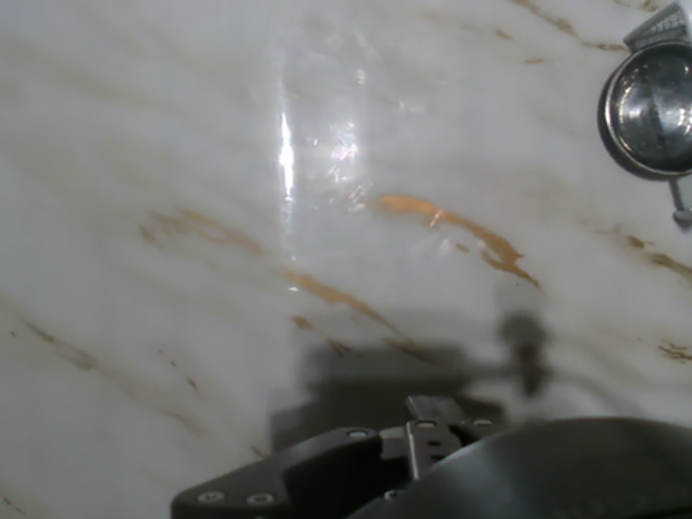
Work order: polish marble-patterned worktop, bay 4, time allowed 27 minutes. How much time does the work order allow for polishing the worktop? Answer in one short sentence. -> The work order allows 27 minutes.
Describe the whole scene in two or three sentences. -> A pale, marble-patterned surface with veins running across it fills most of the view. A shiny round metal object is partly visible at the upper right, and bright glints show near the upper middle. Part of a dark gripper reaches in from the bottom, with a shadow just above it.
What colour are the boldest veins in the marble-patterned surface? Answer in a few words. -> Orange-brown
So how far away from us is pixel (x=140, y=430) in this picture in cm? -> about 39.3 centimetres
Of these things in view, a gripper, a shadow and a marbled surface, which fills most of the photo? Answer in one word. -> Surface
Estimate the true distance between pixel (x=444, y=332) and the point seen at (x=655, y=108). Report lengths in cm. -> about 18.3 centimetres
